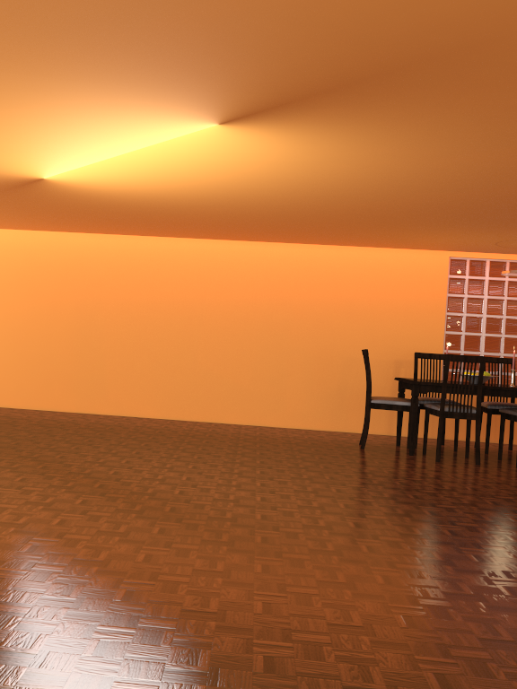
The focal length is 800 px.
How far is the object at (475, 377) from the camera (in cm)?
639.5
